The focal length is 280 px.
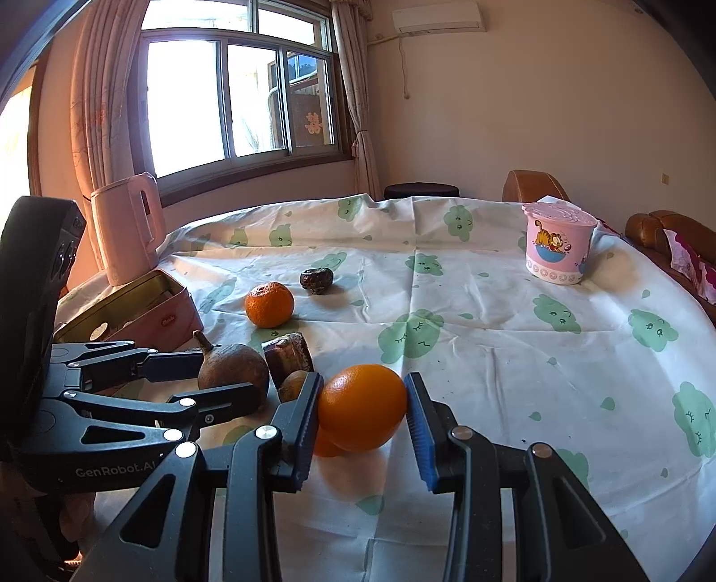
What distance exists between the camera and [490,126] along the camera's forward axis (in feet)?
5.679

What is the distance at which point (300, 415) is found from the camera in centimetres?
8.6

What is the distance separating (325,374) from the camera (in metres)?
0.190

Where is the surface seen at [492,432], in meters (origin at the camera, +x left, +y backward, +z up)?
(-0.076, -0.136, -0.072)

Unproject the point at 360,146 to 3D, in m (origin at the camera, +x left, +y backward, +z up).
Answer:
(0.007, -2.076, 1.393)

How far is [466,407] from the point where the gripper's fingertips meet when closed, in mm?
73

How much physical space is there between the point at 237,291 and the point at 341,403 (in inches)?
10.27

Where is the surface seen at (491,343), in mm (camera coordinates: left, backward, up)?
(-103, -201, -28)

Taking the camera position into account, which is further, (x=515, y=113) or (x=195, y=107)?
(x=515, y=113)

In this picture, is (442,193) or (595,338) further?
(442,193)

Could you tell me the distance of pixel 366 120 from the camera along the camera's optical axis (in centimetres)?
199.6

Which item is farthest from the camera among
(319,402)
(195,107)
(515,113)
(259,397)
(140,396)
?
(515,113)

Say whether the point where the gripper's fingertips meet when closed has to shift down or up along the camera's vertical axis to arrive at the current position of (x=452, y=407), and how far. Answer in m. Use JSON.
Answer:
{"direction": "down", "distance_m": 0.025}

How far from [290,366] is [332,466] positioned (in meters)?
0.069

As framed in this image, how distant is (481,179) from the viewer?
6.630ft

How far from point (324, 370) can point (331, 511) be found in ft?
0.342

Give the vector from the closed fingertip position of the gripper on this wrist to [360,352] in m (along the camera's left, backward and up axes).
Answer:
(0.002, -0.079, 0.003)

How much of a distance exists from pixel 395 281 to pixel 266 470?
0.832ft

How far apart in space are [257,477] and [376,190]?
2499 mm

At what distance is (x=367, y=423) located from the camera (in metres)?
0.095

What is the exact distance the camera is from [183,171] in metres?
1.070

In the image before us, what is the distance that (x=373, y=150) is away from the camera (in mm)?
2235

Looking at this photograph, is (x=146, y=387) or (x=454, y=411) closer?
(x=454, y=411)

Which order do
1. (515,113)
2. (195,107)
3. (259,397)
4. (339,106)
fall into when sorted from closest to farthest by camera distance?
(259,397), (195,107), (515,113), (339,106)

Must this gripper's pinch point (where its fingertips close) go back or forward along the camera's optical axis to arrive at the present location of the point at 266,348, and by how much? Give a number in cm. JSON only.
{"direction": "forward", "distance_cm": 4.3}

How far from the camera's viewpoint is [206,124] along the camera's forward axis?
1110 mm

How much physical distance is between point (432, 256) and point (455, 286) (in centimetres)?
8.4
